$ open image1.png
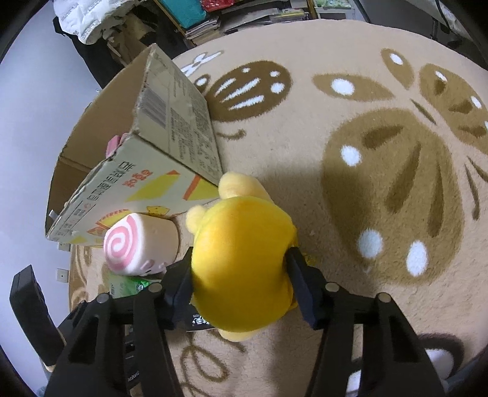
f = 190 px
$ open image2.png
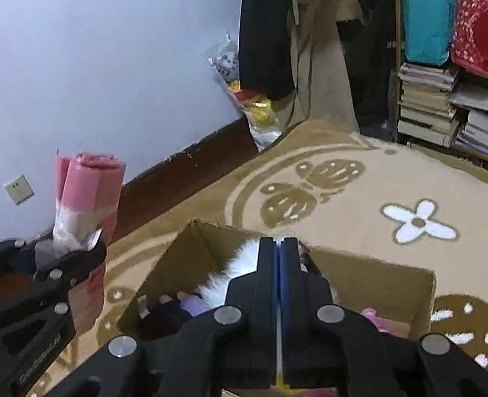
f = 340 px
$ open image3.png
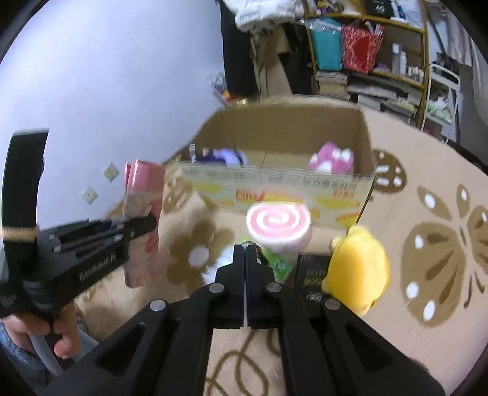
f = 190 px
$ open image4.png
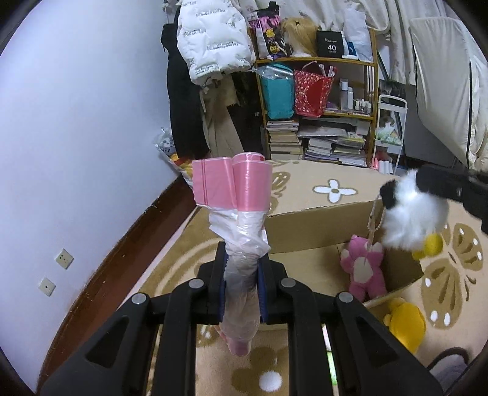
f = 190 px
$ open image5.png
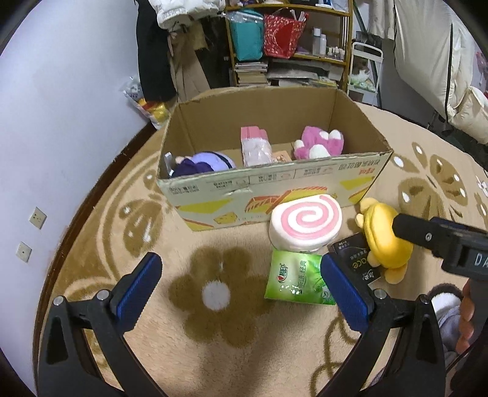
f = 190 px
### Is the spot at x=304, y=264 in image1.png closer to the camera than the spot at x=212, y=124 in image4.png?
yes

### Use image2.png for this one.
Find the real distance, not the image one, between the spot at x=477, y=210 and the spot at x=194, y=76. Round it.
108 cm

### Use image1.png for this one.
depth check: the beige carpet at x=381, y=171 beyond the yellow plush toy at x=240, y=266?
yes

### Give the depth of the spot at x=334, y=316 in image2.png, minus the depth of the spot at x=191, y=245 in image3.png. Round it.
-21 cm

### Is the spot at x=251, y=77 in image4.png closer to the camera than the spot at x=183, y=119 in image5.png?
no

